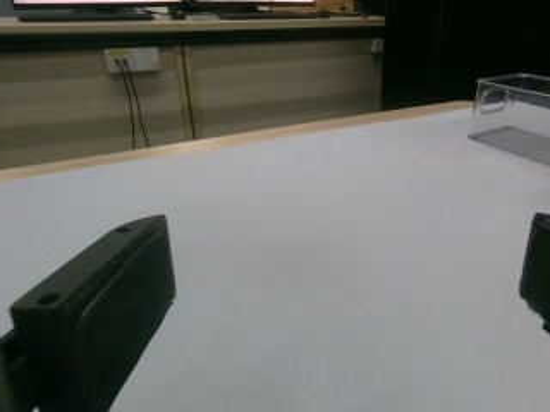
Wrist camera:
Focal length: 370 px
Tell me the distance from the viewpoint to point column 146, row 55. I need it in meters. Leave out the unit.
1.33
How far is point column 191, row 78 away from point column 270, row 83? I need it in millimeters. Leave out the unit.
342
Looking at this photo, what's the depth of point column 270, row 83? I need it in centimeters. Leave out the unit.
162
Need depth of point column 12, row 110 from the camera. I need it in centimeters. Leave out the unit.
124
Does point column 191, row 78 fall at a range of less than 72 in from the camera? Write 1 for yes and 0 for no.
1
